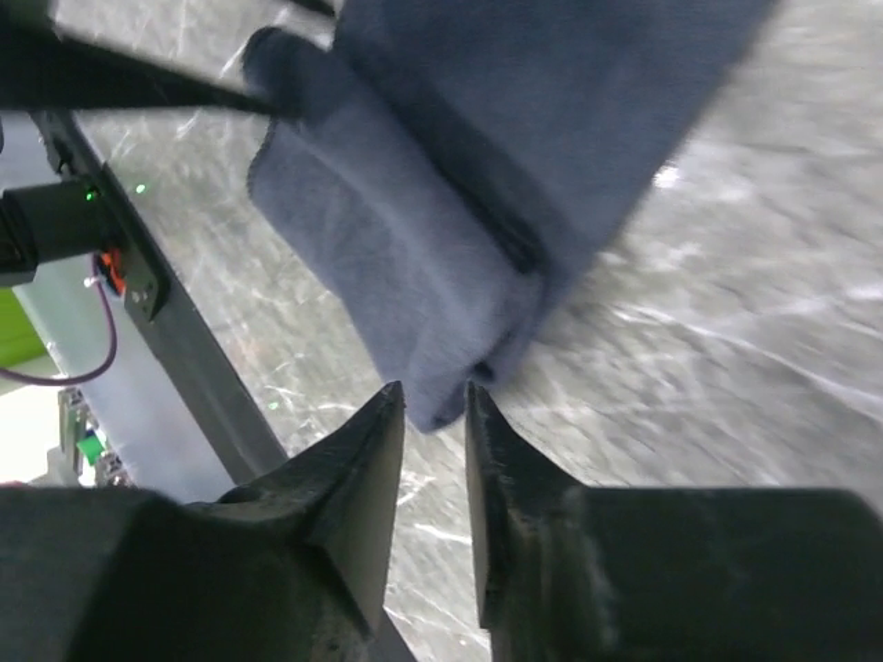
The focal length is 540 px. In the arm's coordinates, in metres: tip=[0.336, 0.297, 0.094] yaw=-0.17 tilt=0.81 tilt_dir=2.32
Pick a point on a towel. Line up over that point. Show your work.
Towel: pixel (473, 144)
Spot straight below the gripper: (573, 311)
Offset right in the image ≈ -0.043 m
Offset up in the image ≈ 0.059 m
Image right, in the arm's axes = (cos(yaw), sin(yaw)) = (cos(-0.17), sin(-0.17)) = (0.986, -0.169)
Image up, in the arm's axes = (-sin(yaw), cos(yaw)) = (0.169, 0.986)
Move = offset right × image right + offset up × image up = -0.043 × (0.986, -0.169) + 0.059 × (0.169, 0.986) = (-0.032, 0.065) m
Goal = tip + move = (0.336, 0.297) + (-0.032, 0.065) = (0.304, 0.362) m
Distance to move = √((-0.032)² + 0.065²) = 0.072 m
Lined up to begin with (within 0.02 m)? 0.072 ≥ 0.02, so no
